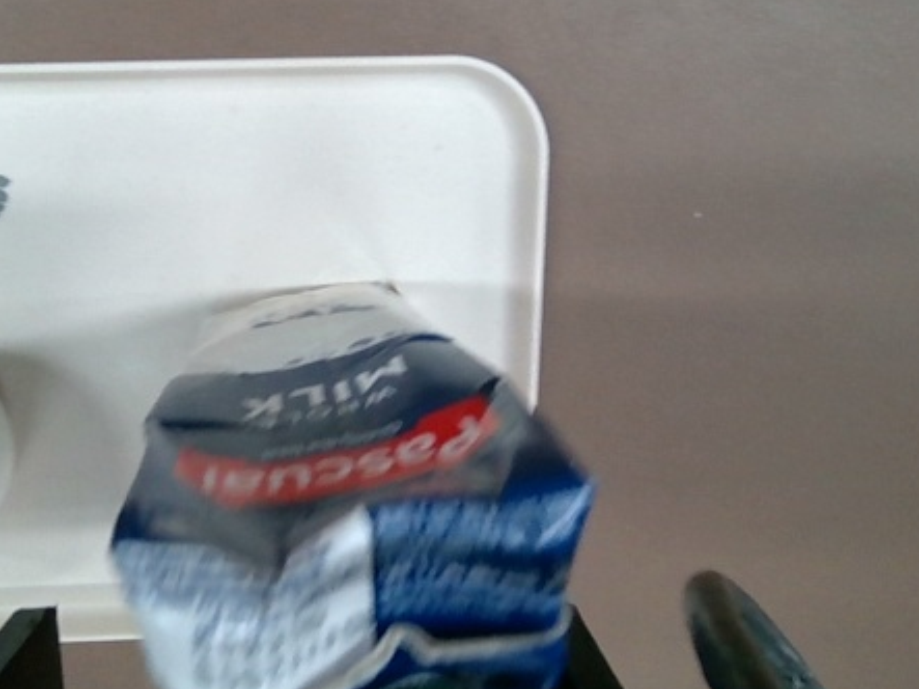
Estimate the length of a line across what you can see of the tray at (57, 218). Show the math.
True span ≈ 22.3 cm
Edges: (110, 63), (122, 638)
Apparent span = sqrt((122 - 110)^2 + (638 - 63)^2) = 575 px
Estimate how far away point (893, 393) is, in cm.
32.5
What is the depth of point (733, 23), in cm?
28.3
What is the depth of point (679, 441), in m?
0.325
